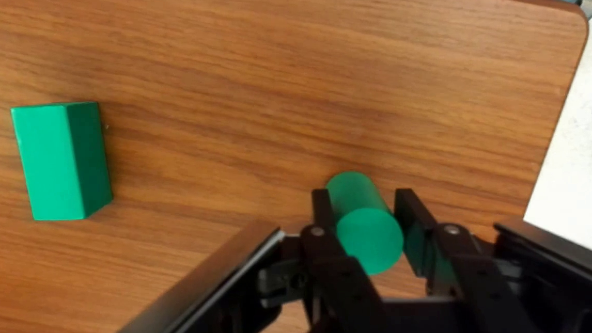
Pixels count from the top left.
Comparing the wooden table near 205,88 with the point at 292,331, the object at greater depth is the point at 292,331.
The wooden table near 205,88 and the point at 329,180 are 85 millimetres apart.
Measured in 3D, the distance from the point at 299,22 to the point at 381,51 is 45 millimetres.
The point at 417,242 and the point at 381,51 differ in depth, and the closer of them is the point at 417,242.
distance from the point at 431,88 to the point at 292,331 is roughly 172 millimetres
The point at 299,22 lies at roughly 196 millimetres from the camera.
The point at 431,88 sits 199 millimetres from the camera.
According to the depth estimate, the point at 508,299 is 87 millimetres from the camera.
